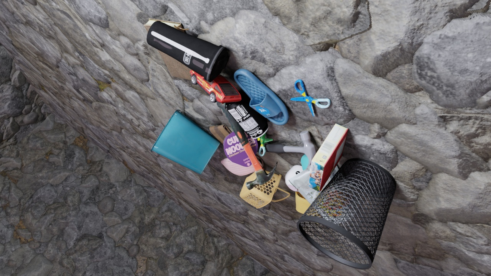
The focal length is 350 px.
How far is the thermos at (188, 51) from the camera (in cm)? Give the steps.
Opposite edges: (146, 28), (227, 62)
Physical size across the view ≈ 24.5 cm
Size in the image = √((227 − 146)² + (62 − 28)²) = 88 px
Distance from the camera = focal length × physical size ÷ size in the image = 350 × 24.5 ÷ 88 = 97.4 cm
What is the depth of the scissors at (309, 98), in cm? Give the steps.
Opposite edges: (294, 83), (328, 107)
Physical size across the view ≈ 11.1 cm
Size in the image = √((328 − 294)² + (107 − 83)²) = 42 px
Distance from the camera = focal length × physical size ÷ size in the image = 350 × 11.1 ÷ 42 = 92.5 cm
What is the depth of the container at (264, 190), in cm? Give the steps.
Opposite edges: (239, 194), (289, 194)
Physical size across the view ≈ 20.6 cm
Size in the image = 289 − 239 = 50 px
Distance from the camera = focal length × physical size ÷ size in the image = 350 × 20.6 ÷ 50 = 144.2 cm
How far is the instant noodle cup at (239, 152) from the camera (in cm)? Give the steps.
Opposite edges: (224, 140), (257, 152)
Physical size across the view ≈ 12.9 cm
Size in the image = √((257 − 224)² + (152 − 140)²) = 35 px
Distance from the camera = focal length × physical size ÷ size in the image = 350 × 12.9 ÷ 35 = 129.0 cm
